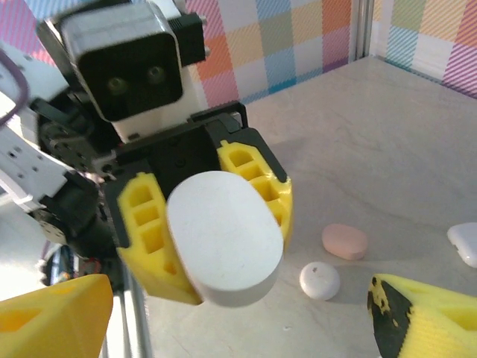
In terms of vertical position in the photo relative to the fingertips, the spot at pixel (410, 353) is further down.
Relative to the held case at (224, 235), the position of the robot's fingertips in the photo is lower.
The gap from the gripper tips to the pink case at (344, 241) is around 335 millimeters.
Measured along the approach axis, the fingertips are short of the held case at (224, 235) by 25 millimeters.
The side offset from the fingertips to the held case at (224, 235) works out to 6 millimeters left.
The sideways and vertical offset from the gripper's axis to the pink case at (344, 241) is 144 millimeters right and 174 millimeters down.
